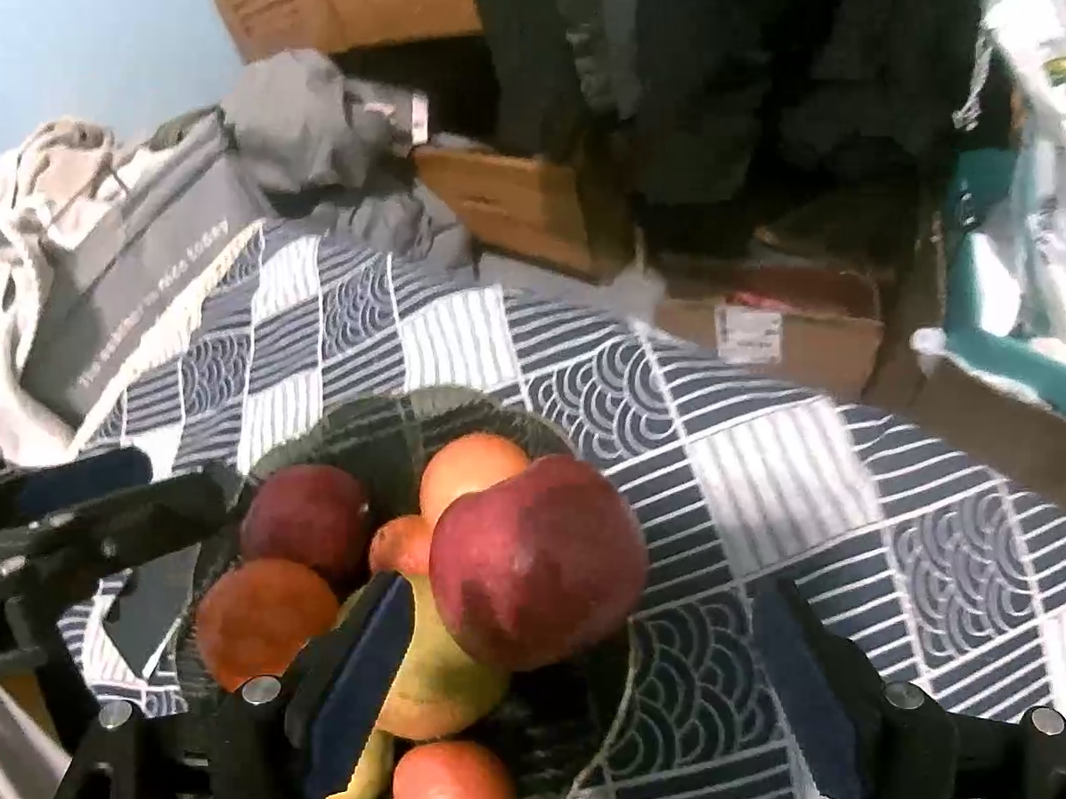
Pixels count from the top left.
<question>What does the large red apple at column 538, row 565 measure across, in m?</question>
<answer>0.071 meters</answer>
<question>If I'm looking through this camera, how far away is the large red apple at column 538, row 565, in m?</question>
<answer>0.151 meters</answer>
